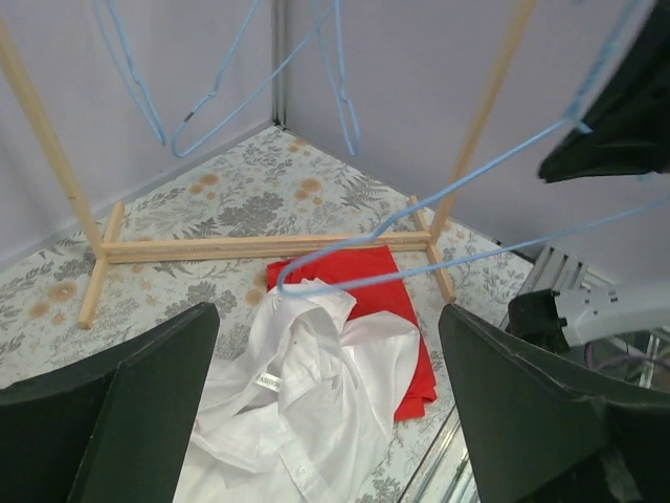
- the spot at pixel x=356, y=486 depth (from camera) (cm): 49
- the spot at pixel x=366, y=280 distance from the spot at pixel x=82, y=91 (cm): 57
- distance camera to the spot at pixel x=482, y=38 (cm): 70
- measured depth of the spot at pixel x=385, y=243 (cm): 78
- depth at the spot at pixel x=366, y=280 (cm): 70
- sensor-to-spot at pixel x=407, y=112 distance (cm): 87
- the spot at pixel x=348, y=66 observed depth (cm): 90
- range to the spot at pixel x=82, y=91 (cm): 67
